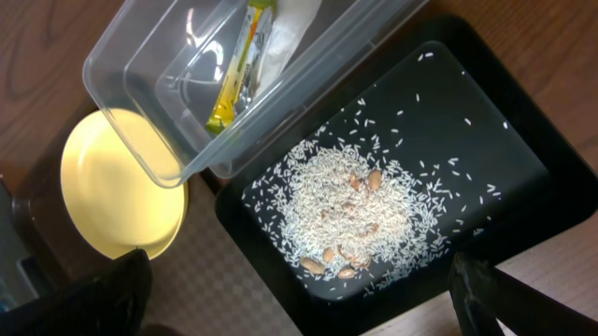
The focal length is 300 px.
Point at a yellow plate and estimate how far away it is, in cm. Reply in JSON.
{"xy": [125, 211], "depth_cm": 38.1}
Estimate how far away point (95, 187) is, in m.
0.39
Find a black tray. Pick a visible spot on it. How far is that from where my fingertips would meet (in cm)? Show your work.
Where the fingertips would meet: at (295, 278), depth ≈ 9.5 cm
Black tray: at (528, 162), depth ≈ 25.0 cm
Ahead = object depth - fingertip depth = 25.0 - 9.5 = 15.5 cm
Right of the fingertips ≈ 19.3 cm
Down from the fingertips ≈ -3.8 cm
Straight-line distance = √(ahead² + right² + down²) = √(15.5² + 19.3² + (-3.8)²) = 25.0 cm
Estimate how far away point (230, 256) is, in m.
0.35
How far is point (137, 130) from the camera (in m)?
0.26
